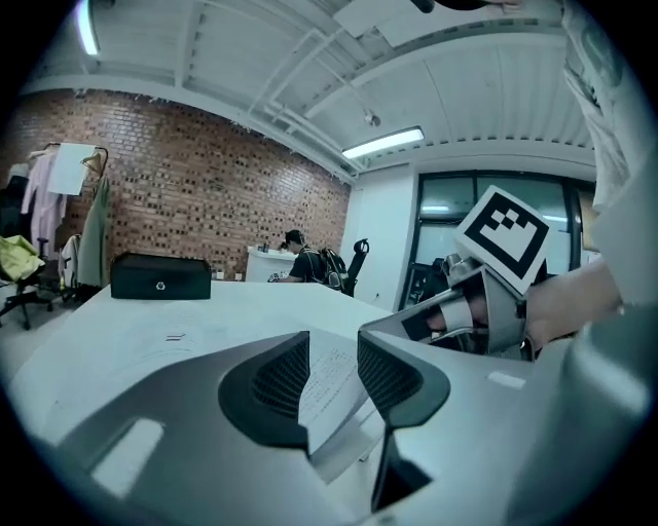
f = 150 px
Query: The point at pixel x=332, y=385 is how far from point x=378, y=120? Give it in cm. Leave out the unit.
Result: 219
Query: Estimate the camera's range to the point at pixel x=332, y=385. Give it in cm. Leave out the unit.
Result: 18
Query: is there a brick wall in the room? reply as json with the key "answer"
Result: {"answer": "yes"}
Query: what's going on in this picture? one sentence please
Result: a gripper's two dark-tipped jaws are over a white table with papers on it, in a room with a brick wall, a clothes rack and a person in the background.
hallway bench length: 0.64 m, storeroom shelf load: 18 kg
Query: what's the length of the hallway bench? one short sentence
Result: the hallway bench is 0.64 m long.
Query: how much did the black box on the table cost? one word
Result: unknown
